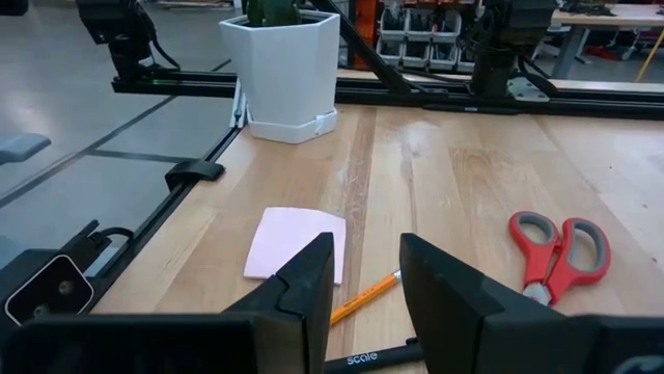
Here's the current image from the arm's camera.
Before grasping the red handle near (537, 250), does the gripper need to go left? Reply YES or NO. NO
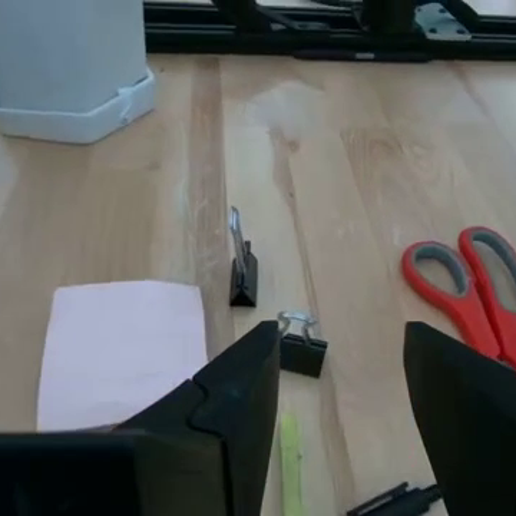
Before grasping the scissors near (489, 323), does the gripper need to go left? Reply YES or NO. NO
